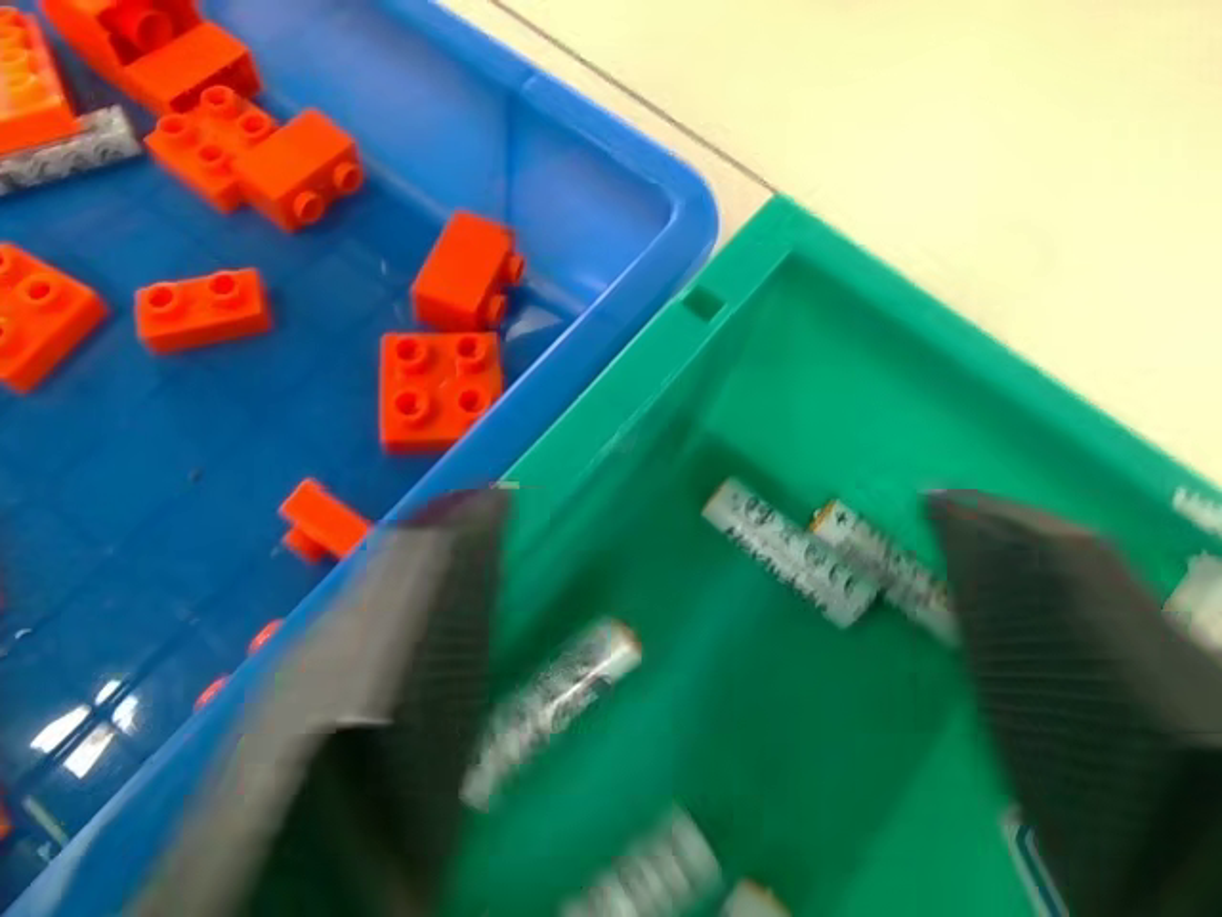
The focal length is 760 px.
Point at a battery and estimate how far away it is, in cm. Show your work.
Position in the image: (604, 654)
Opposite edges: (522, 689), (561, 731)
Size in the image = sqrt((561 - 522)^2 + (731 - 689)^2) = 57 px
Physical size: about 1.4 cm
Depth = focal length * physical size / size in the image = 760 * 1.4 / 57 = 18.7 cm
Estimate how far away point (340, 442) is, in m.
0.212
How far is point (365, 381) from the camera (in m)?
0.220
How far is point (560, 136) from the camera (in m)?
0.189
